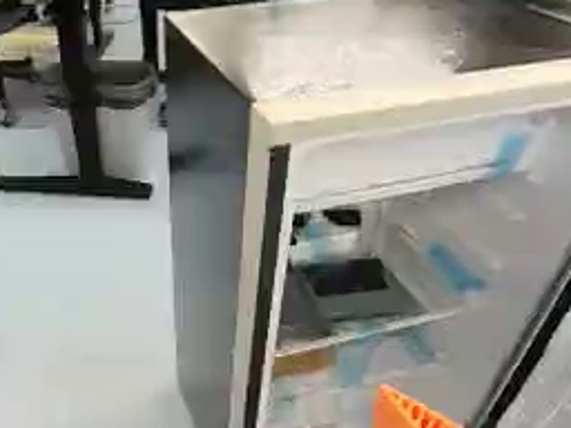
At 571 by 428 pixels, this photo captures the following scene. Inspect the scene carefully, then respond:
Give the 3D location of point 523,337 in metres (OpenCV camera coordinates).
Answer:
(0.334, 0.184, 0.842)

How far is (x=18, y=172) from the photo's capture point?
1853 mm

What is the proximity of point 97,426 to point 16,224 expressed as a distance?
0.840 metres

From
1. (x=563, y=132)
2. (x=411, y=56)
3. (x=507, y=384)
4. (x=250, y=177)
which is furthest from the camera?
(x=507, y=384)

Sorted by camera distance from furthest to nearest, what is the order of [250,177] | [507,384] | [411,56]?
[507,384] > [411,56] > [250,177]

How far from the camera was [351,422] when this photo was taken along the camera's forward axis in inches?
40.58

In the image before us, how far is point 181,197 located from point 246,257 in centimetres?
26.6

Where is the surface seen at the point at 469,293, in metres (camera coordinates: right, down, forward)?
(0.283, 0.131, 0.915)

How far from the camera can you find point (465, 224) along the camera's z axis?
0.918 metres

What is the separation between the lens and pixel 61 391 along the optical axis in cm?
108.7

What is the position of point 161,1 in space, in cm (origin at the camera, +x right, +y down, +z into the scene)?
(-51.7, -87.1, 225.9)

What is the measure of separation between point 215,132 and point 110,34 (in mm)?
2914

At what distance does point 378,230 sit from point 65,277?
2.809ft

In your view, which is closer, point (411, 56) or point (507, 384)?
point (411, 56)

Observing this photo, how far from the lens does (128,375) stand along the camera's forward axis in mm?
1151

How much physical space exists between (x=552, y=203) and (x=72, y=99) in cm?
130.2

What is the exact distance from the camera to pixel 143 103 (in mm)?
1734

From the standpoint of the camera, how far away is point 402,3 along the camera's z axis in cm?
82.3

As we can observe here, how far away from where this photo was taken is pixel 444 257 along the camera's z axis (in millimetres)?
967

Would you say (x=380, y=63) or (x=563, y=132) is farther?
(x=563, y=132)

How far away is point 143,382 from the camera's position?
44.96 inches

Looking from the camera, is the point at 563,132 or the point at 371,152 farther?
the point at 563,132

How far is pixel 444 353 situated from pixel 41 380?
2.751 ft
